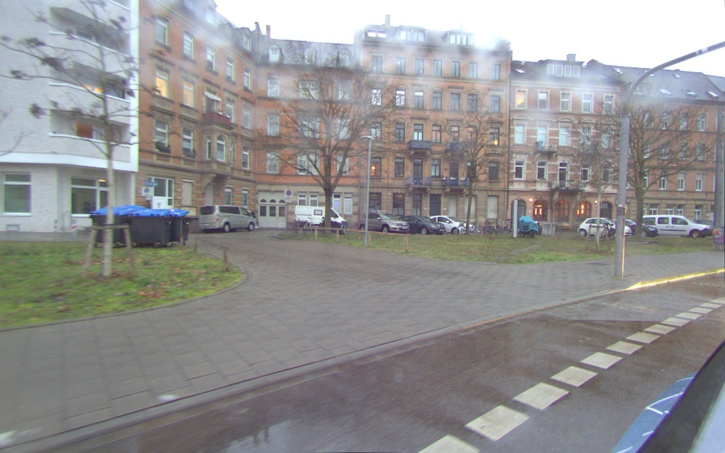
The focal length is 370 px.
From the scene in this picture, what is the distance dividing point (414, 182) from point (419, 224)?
12497mm

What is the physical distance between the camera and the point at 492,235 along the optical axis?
2384cm

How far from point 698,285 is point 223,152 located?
30.4 m

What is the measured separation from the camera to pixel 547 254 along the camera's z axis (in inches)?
567

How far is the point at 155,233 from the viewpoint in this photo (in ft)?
46.3

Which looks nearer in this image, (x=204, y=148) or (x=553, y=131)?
(x=204, y=148)

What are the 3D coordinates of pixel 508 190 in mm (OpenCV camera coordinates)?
(16043, -3289, 39961)

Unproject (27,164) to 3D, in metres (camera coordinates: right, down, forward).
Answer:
(-18.97, -3.17, 21.53)

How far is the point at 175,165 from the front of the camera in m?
27.8

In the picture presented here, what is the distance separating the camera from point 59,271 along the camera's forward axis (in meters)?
8.30

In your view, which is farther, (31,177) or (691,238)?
(691,238)

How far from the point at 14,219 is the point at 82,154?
5157mm

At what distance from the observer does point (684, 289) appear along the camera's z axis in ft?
28.6

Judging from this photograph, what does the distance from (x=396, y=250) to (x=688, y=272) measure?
29.3 feet

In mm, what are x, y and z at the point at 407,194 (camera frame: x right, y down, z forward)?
(5138, -2705, 38837)

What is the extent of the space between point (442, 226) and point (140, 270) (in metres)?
20.5

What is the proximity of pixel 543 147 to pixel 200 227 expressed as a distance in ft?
112

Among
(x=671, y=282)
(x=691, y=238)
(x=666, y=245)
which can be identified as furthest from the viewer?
(x=691, y=238)

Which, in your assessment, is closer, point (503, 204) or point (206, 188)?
point (206, 188)

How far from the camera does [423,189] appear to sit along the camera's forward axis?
3895 centimetres

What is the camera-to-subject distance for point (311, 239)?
65.1ft

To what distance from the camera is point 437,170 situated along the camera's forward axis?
3939cm

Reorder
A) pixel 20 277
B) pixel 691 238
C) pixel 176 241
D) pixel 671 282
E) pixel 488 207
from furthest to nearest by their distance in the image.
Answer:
pixel 488 207
pixel 691 238
pixel 176 241
pixel 671 282
pixel 20 277
